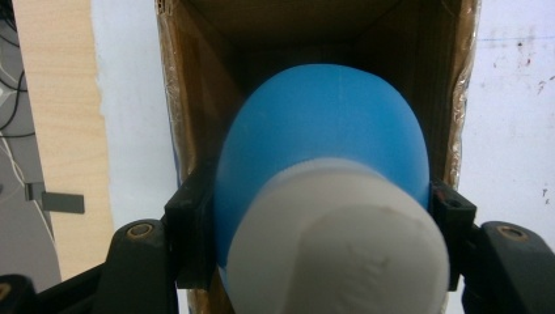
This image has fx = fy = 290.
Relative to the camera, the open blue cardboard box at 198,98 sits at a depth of 11 cm.
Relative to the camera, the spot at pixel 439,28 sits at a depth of 10 cm.
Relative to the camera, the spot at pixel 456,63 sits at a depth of 10 cm.
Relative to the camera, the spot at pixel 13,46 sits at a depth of 92 cm.
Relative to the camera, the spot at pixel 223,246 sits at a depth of 8 cm.
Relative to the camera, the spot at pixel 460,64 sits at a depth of 10 cm.
